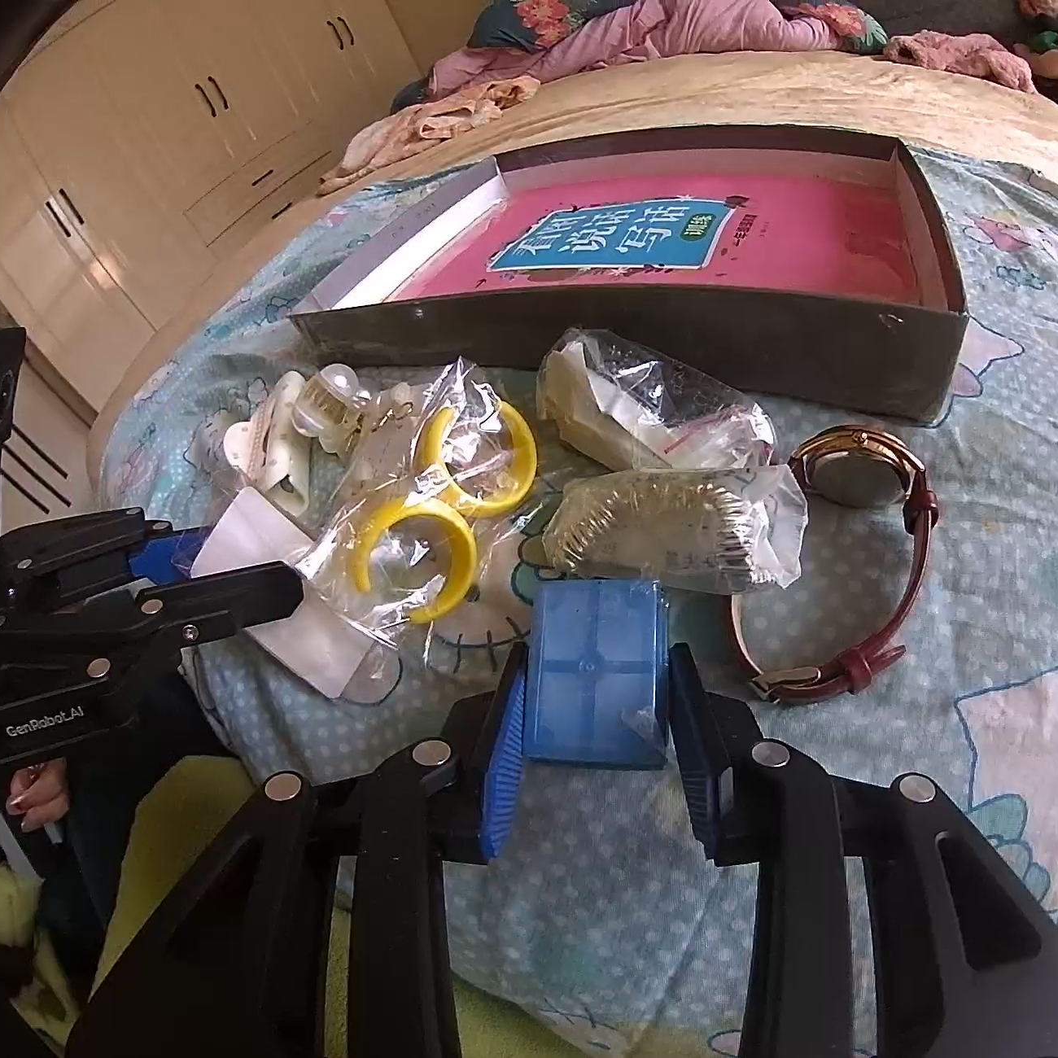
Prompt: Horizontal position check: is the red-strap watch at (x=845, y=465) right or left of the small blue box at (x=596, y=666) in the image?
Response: right

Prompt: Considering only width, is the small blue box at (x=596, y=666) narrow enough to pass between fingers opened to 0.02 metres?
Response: no

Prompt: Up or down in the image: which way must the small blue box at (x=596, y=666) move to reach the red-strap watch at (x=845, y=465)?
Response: up

